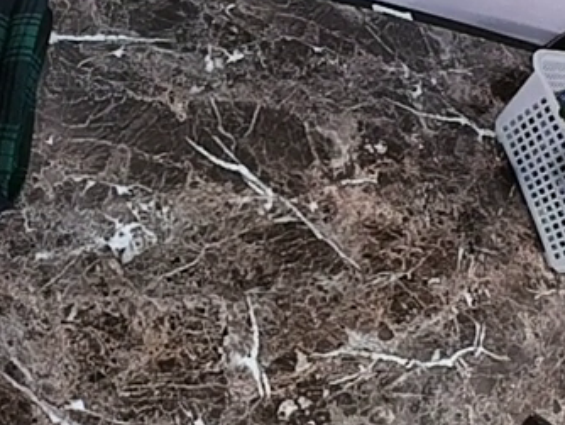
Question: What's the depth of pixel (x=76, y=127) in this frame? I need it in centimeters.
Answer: 37.6

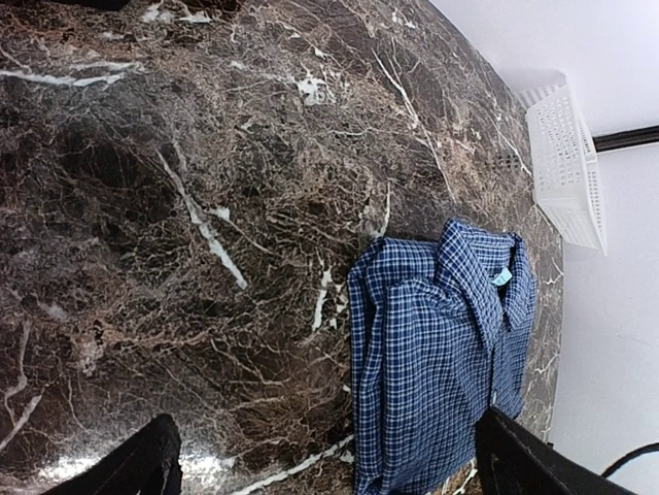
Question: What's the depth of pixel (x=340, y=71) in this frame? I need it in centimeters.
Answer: 24.7

